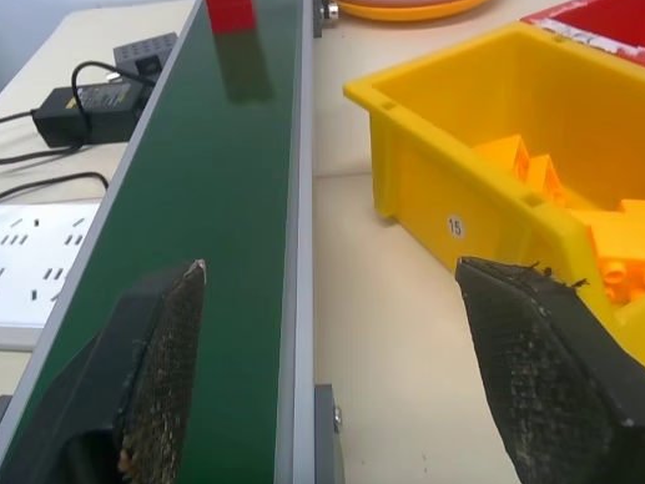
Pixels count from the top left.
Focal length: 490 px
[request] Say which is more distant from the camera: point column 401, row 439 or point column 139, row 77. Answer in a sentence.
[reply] Of point column 401, row 439 and point column 139, row 77, the one sitting further away is point column 139, row 77.
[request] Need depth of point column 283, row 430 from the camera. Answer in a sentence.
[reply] The z-distance from the camera to point column 283, row 430 is 13.5 cm.
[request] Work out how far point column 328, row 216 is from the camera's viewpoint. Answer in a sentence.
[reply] The camera is separated from point column 328, row 216 by 30.0 cm.
